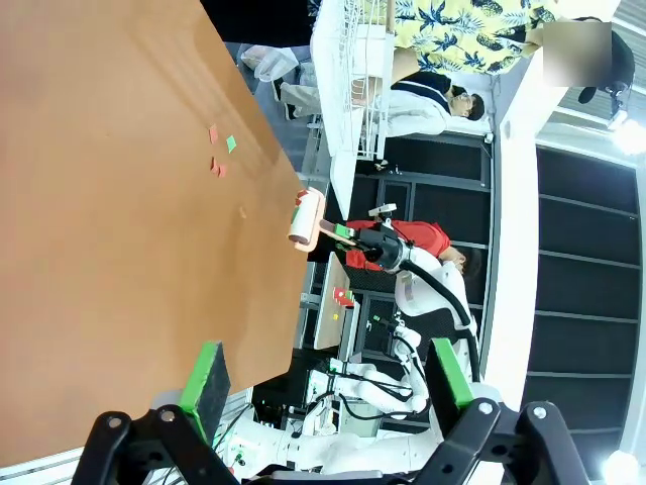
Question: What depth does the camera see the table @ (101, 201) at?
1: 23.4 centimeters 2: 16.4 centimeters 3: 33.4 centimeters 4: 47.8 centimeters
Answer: 3

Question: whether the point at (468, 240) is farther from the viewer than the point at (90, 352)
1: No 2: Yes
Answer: 2

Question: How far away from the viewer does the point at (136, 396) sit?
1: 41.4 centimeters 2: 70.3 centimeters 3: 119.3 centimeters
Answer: 1

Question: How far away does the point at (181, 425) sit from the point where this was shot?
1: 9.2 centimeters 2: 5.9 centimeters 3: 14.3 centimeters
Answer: 1

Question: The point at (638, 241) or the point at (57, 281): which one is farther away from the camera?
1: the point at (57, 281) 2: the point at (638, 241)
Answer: 2

